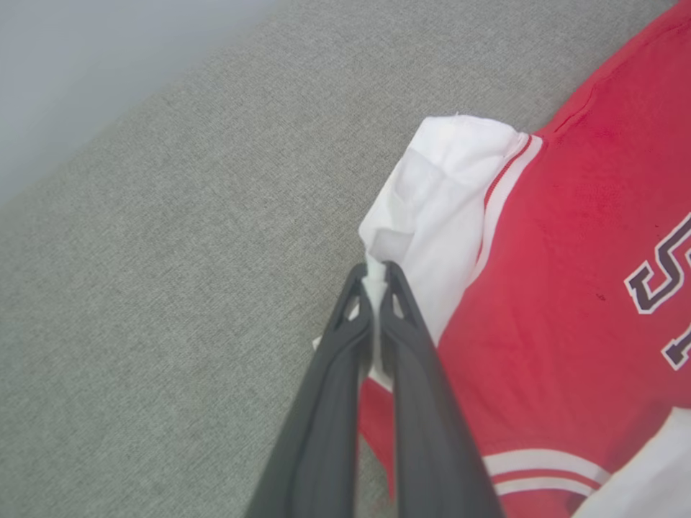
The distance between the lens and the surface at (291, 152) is 230 millimeters.
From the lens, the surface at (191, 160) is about 244 millimeters away.
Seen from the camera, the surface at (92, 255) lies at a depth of 235 millimeters.
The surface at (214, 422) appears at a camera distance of 189 millimeters.
